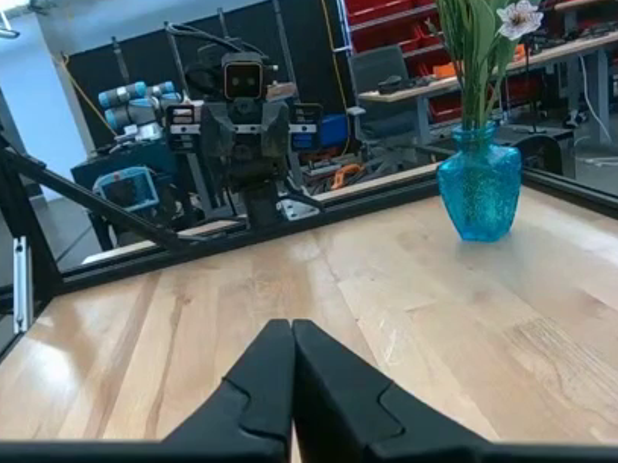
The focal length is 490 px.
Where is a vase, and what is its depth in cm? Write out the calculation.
Position in the image: (479, 175)
Endpoints: (479, 128), (479, 240)
Size in the image = 240 − 128 = 112 px
Actual size ≈ 12.5 cm
Distance from the camera = focal length × actual size / size in the image = 490 × 12.5 / 112 = 54.7 cm
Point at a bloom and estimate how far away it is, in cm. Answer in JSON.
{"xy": [520, 15], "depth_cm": 37.3}
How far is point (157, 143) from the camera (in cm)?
274.0
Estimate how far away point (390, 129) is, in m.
3.603
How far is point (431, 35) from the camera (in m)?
3.949
